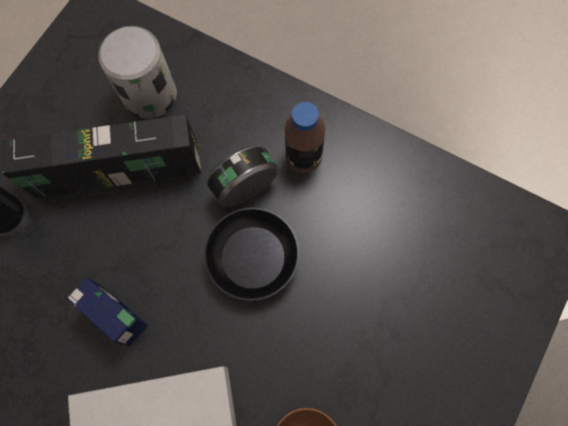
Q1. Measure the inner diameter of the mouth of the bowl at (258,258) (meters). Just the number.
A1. 0.111

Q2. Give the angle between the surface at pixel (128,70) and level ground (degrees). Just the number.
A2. 1

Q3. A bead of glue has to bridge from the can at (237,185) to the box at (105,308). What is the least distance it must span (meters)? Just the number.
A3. 0.164

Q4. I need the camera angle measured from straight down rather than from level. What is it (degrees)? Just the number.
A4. 17

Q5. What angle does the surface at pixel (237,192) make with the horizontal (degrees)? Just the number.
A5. 90

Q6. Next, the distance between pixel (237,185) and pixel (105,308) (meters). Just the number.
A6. 0.203

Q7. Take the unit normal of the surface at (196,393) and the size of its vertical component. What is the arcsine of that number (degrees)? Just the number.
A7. 90

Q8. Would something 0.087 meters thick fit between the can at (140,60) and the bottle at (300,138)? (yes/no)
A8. Yes

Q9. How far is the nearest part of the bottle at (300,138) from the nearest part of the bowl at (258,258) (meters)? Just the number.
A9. 0.071

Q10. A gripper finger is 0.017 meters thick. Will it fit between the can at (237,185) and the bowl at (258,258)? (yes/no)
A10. No

